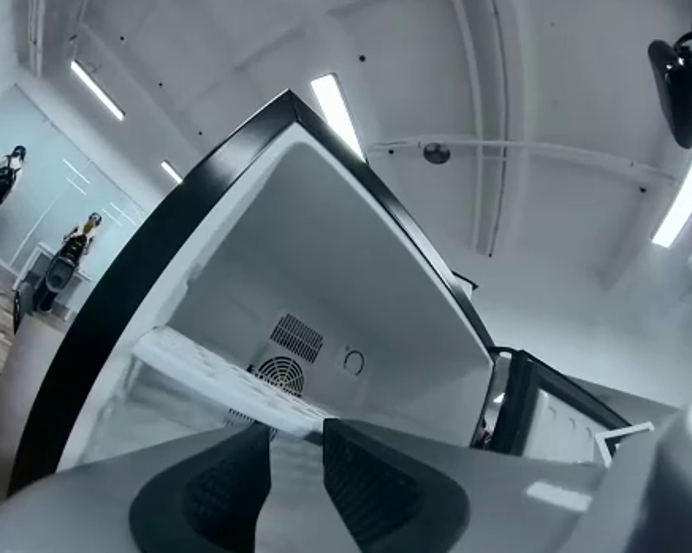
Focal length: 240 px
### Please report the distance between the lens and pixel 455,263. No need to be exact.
9 feet.

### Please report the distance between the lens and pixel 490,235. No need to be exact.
9 feet.

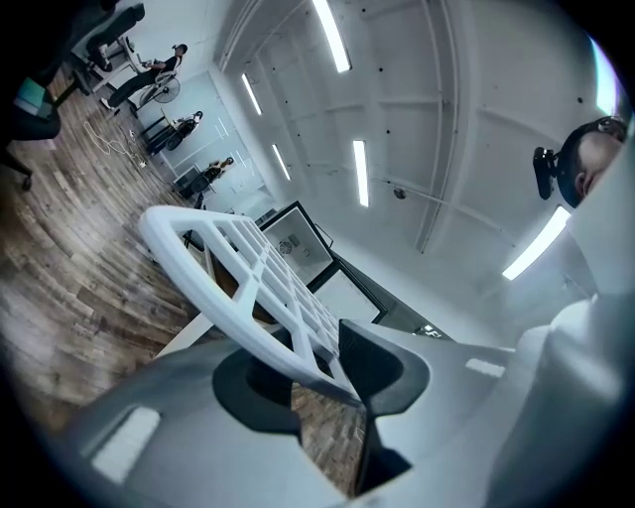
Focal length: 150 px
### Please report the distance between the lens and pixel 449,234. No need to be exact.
7 feet.

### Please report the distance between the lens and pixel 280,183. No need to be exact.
16 feet.

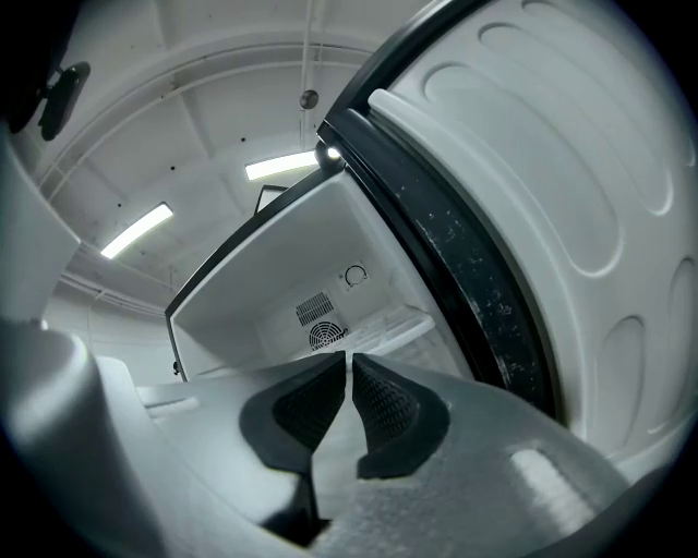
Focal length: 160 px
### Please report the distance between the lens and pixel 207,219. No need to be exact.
8 feet.

